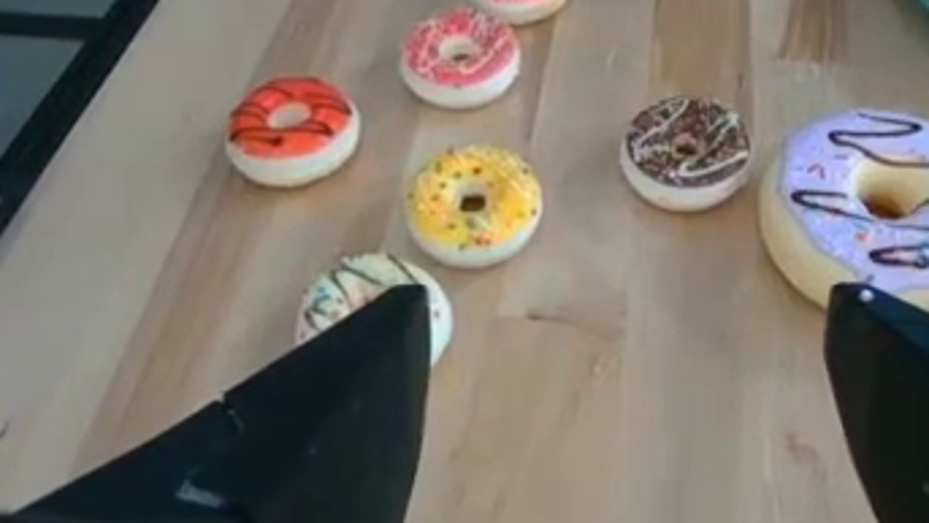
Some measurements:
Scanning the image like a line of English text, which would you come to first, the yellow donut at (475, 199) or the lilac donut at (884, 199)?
the yellow donut
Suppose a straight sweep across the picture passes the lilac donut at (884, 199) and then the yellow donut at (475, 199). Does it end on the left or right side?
left
